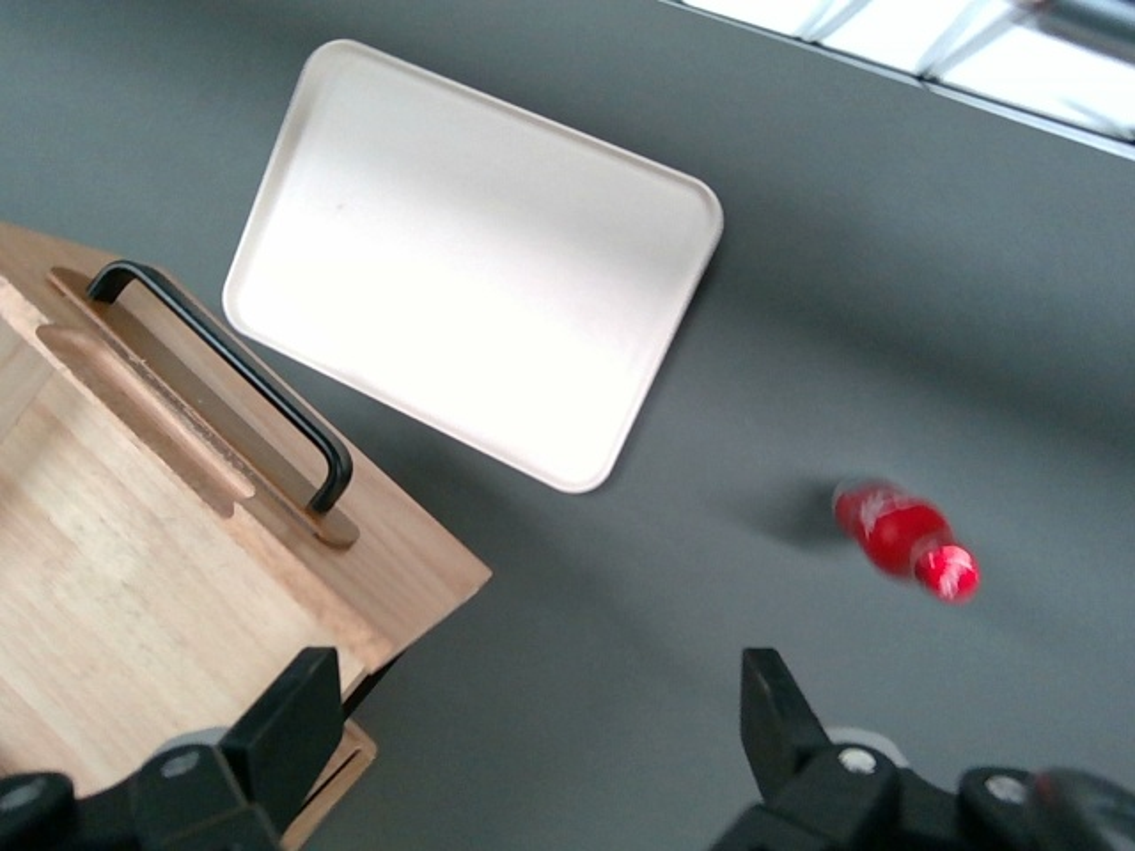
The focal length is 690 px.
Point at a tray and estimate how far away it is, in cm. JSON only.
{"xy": [470, 257], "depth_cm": 57.2}
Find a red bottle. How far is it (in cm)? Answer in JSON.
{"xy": [905, 538], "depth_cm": 39.9}
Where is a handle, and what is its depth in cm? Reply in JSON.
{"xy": [247, 371], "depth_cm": 31.9}
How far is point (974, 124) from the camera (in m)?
0.503
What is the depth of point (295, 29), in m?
0.588
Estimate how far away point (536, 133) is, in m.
0.556
